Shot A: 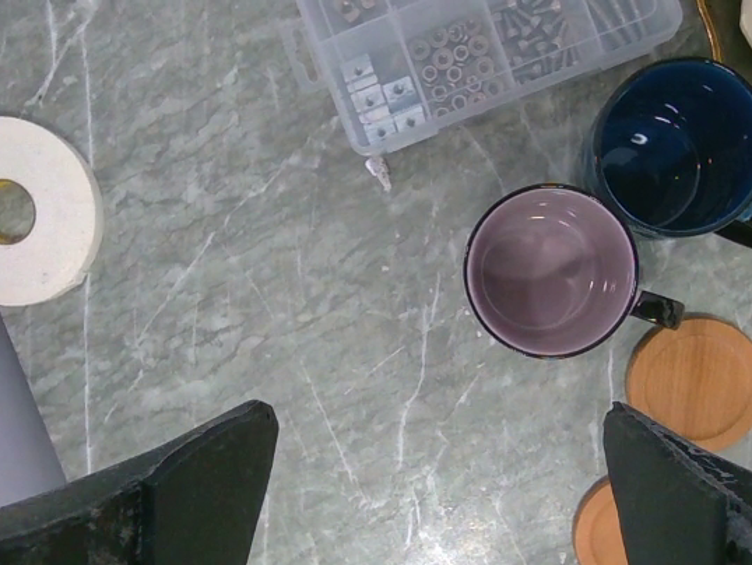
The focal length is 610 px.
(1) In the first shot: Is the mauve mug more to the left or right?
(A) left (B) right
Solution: (B)
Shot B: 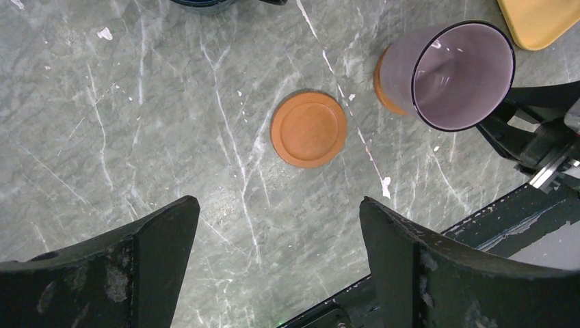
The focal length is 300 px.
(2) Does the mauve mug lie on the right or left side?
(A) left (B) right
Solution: (B)
